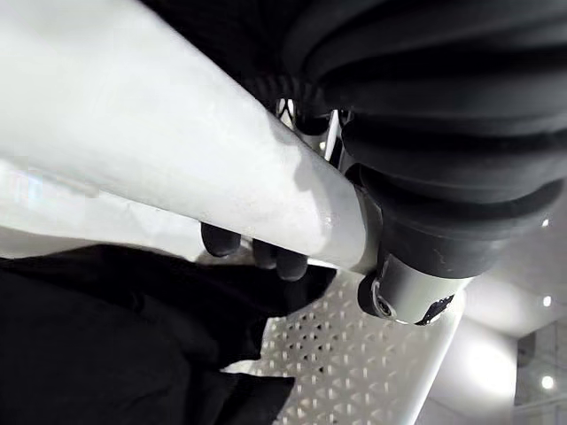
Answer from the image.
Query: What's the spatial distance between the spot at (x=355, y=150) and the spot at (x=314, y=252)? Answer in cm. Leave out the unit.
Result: 4.1
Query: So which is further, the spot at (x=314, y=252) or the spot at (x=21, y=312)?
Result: spot at (x=21, y=312)
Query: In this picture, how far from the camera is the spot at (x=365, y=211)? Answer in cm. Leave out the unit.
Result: 9.0
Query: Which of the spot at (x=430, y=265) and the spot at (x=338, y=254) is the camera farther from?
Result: spot at (x=338, y=254)
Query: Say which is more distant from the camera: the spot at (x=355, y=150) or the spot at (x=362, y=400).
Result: spot at (x=362, y=400)
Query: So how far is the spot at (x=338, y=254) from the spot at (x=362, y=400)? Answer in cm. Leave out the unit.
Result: 14.6
